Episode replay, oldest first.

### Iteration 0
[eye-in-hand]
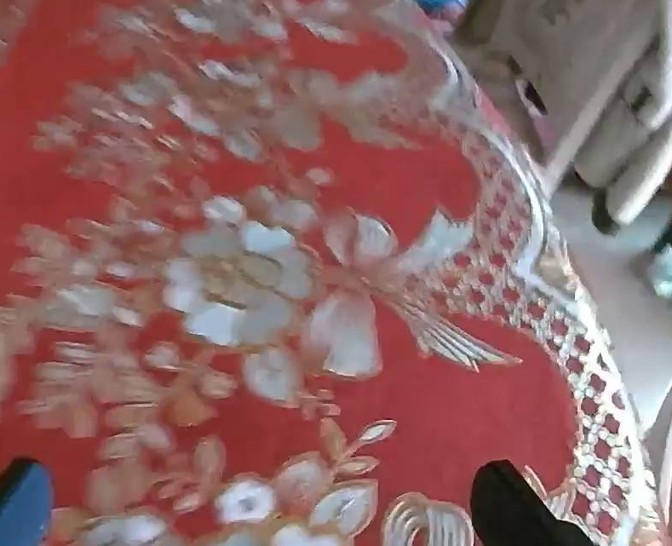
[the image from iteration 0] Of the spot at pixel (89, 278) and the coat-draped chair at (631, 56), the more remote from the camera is the coat-draped chair at (631, 56).

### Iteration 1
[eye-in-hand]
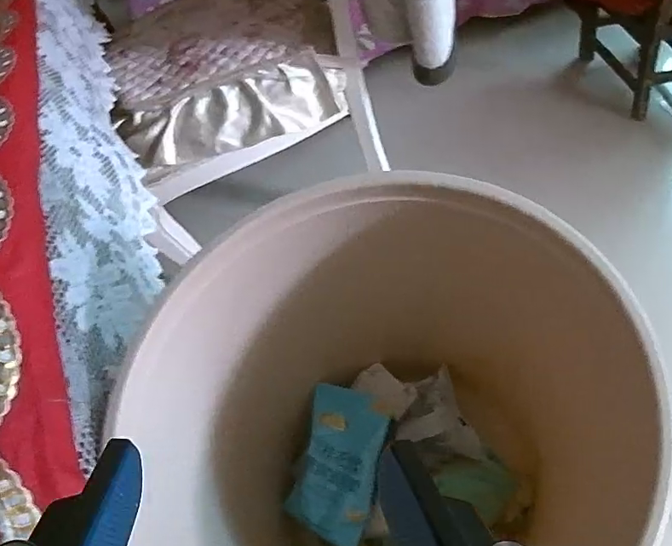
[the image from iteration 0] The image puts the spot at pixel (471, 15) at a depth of 0.950 m.

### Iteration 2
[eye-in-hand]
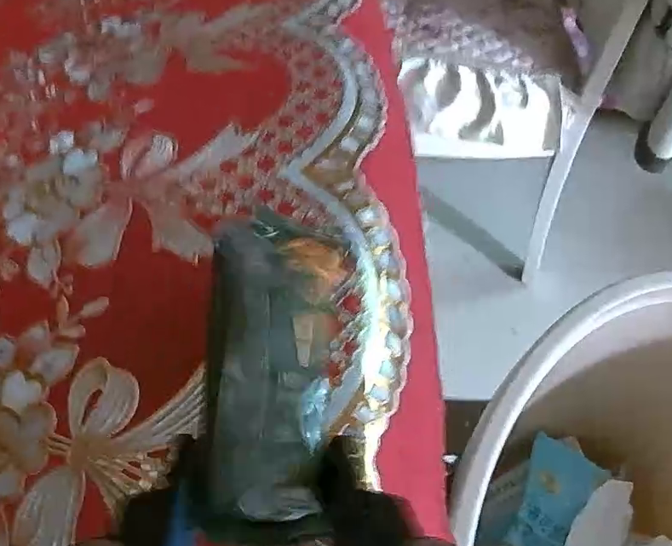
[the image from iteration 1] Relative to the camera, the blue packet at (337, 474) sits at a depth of 0.374 m.
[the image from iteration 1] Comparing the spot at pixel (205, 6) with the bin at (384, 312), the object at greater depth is the spot at pixel (205, 6).
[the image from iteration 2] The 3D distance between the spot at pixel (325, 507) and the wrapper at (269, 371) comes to 0.032 m.
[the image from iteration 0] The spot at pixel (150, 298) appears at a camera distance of 0.157 m.
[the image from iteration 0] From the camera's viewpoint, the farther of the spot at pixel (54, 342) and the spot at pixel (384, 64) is the spot at pixel (384, 64).
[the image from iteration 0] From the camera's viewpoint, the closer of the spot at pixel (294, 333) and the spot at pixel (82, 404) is the spot at pixel (82, 404).
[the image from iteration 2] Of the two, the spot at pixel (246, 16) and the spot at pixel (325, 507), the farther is the spot at pixel (246, 16).
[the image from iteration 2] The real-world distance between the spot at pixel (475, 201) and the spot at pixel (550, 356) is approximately 0.959 m.
